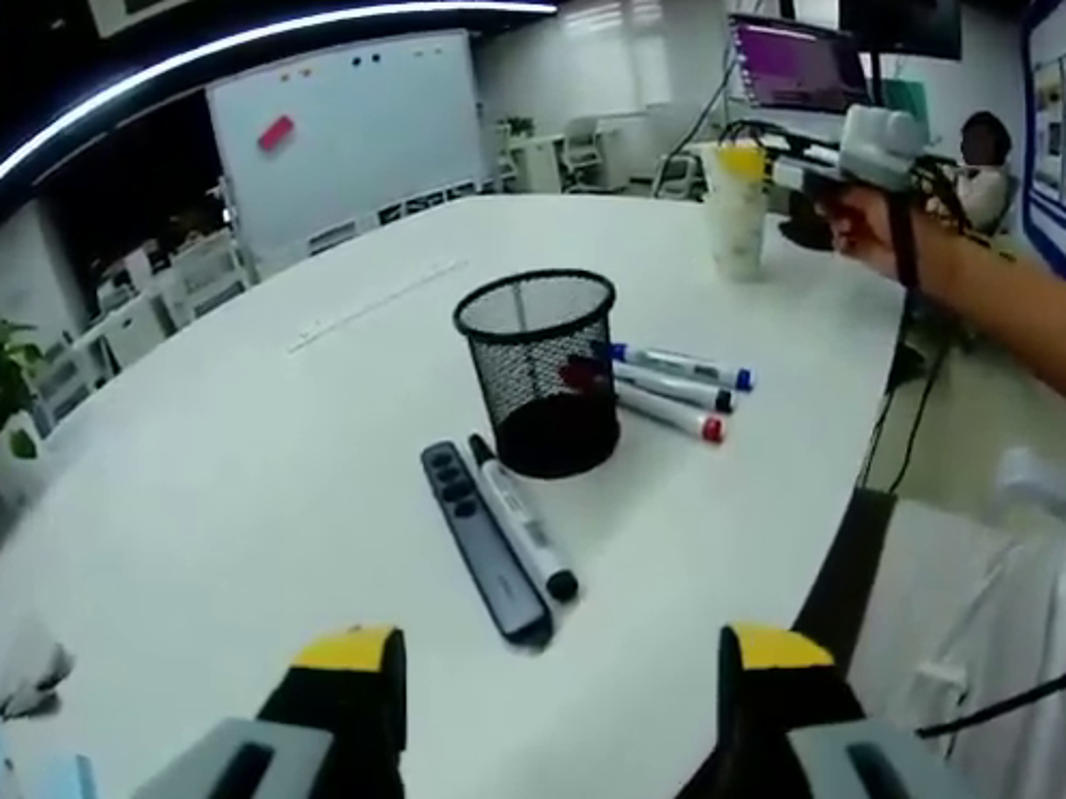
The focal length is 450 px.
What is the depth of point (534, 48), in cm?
440.4
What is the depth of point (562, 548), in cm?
22.8
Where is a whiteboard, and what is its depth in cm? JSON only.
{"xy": [383, 132], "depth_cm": 115.6}
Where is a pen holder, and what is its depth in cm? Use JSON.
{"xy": [570, 432], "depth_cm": 25.3}
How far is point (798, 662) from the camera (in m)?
0.082
